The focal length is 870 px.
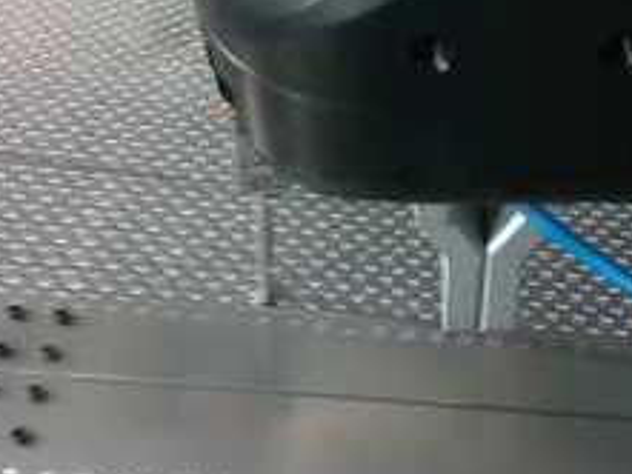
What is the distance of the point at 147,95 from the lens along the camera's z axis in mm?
762

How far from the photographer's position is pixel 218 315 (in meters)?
0.600

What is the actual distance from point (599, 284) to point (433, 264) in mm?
125

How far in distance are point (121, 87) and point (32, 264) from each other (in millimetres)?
205

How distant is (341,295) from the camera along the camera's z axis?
2.017 feet

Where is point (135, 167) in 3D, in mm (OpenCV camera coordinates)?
(-139, -54, 699)

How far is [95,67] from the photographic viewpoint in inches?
30.96

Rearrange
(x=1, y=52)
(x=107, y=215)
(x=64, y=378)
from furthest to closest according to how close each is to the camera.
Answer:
(x=1, y=52), (x=107, y=215), (x=64, y=378)

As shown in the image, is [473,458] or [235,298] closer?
[473,458]

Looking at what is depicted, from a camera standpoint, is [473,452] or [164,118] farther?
[164,118]

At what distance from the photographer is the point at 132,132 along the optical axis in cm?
72.8

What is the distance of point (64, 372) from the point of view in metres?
0.565

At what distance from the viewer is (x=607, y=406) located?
0.555 metres

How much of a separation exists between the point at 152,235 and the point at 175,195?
0.147ft

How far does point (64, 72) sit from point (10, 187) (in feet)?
0.470

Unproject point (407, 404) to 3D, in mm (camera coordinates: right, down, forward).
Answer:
(59, 108, 553)

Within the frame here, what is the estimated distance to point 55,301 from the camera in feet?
1.980

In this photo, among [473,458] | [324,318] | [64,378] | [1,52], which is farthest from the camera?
[1,52]

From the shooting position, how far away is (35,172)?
2.264 feet

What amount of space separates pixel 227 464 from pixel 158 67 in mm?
400

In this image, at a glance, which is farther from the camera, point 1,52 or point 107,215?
point 1,52

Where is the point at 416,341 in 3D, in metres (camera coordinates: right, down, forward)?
(0.068, 0.071, 0.588)

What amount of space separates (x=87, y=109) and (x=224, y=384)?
300mm
